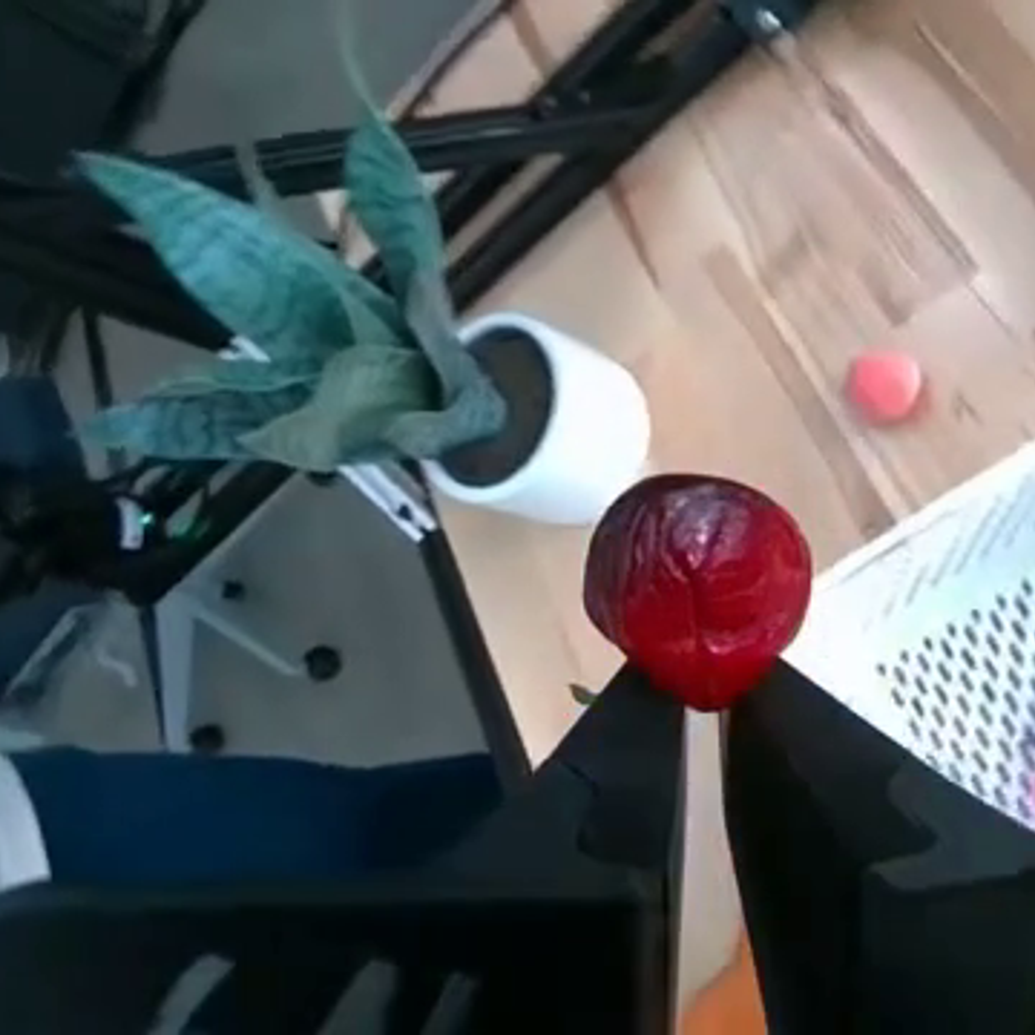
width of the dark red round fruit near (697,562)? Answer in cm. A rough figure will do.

2

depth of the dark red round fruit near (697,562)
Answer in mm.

93

